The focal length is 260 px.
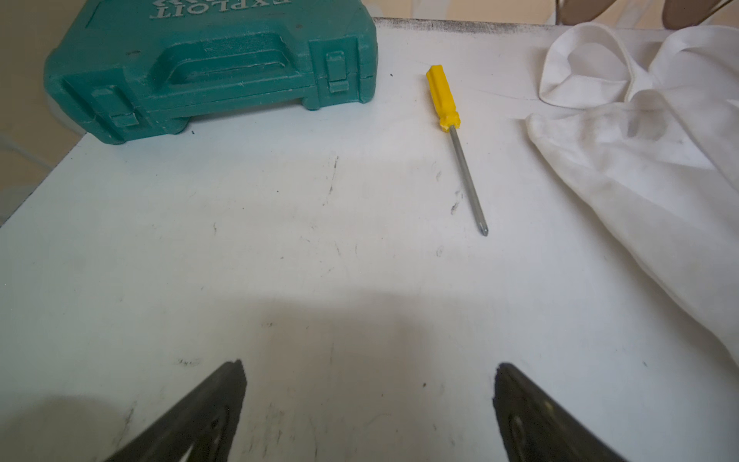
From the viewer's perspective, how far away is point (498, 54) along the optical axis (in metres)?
0.28

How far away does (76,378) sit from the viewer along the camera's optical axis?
13.3 cm

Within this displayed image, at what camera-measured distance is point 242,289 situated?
0.16 metres

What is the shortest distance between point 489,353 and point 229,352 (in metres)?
0.14

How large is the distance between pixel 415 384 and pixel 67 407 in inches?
6.78

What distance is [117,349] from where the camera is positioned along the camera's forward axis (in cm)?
13.9

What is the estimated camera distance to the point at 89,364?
0.446 feet

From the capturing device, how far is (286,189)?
7.61 inches

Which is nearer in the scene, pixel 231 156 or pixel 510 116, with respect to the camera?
pixel 231 156

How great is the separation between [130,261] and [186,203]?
0.157 feet

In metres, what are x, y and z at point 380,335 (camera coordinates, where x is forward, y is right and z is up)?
(0.142, 0.006, -0.054)

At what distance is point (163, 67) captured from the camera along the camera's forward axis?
0.20 metres

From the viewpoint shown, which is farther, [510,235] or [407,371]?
[510,235]

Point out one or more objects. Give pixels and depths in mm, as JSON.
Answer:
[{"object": "green hard case", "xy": [208, 68], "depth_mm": 217}, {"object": "yellow-handled screwdriver", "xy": [441, 95], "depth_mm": 222}]

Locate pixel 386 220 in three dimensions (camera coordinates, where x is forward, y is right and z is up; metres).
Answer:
(0.179, 0.012, 0.006)

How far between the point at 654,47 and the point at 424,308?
40.0 centimetres

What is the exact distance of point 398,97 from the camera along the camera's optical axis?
24.6cm
